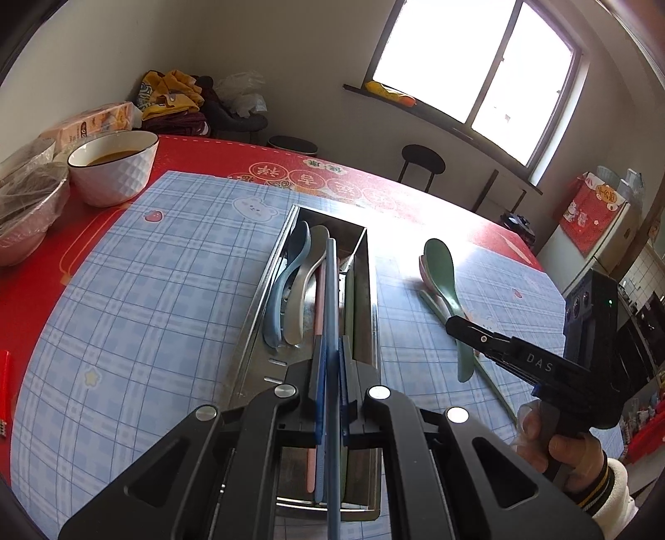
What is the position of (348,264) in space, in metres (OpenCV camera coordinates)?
(0.021, -0.013, 0.289)

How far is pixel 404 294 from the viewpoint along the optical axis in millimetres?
292

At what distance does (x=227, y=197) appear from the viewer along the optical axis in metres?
0.33

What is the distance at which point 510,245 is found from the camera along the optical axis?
0.60m

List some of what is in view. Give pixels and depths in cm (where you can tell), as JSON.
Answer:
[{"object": "blue chopstick", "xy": [331, 290]}, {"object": "red lighter", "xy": [3, 386]}, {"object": "blue spoon", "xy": [275, 310], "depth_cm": 19.7}, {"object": "plastic-wrapped bowl", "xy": [28, 202]}, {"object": "metal utensil tray", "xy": [368, 290], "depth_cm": 22.3}, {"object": "white bowl", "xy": [112, 170]}]

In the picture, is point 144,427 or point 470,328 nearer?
point 144,427

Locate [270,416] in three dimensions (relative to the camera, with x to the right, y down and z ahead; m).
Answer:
(-0.018, 0.041, 0.066)

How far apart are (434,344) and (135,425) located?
0.914ft

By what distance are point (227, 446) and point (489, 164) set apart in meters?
1.72

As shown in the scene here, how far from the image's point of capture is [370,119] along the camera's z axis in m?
1.08

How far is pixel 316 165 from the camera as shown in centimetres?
51.9

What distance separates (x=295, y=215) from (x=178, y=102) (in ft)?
2.30

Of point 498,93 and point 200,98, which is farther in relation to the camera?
point 498,93

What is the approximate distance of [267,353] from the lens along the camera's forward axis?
0.19 meters

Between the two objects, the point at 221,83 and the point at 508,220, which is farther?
the point at 508,220

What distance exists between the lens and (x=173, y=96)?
53.8 cm

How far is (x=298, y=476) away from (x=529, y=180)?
2.11m

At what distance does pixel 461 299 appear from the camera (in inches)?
12.78
